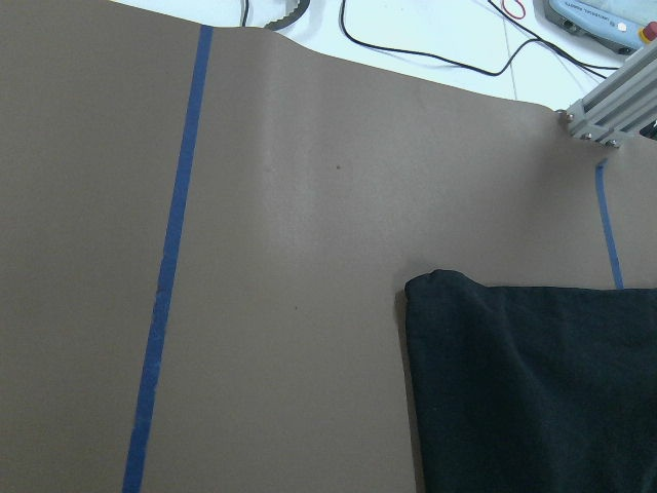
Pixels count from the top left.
[request] What's the depth of the point at (626, 40) in this frame, in centimeters?
[reply] 73.6 centimetres
[request] Where along the depth axis is the point at (522, 291), counting from the camera, in centimeters?
[reply] 40.2 centimetres
[request] Camera distance of the point at (15, 121), in centimeters?
[reply] 32.9 centimetres
[request] The point at (101, 109) vs the point at (102, 475): is the first one farther from the camera?
[reply] Yes
[request] distance from camera to the point at (567, 377), in centimeters?
[reply] 38.2 centimetres
[request] is the point at (153, 381) closer than 50 centimetres to the camera
[reply] Yes
[request] I'm wondering how far the point at (101, 109) is from the point at (153, 381). [centimeters]
[reply] 20.2 centimetres
